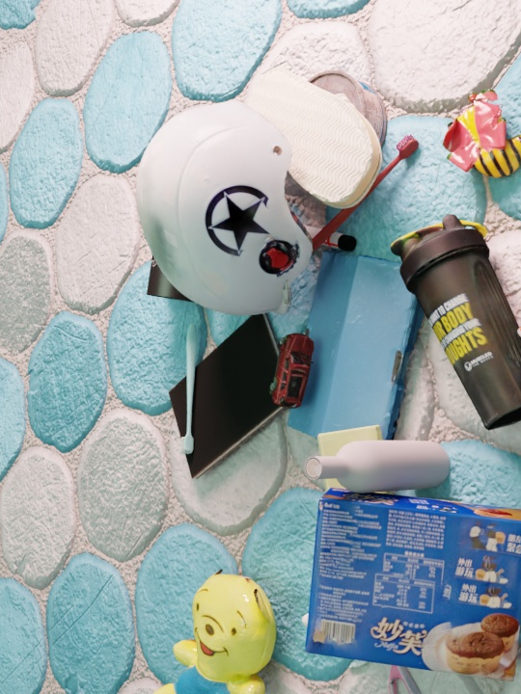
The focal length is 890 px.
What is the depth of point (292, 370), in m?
1.041
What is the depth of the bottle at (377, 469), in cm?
89.9
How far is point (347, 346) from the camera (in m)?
1.012
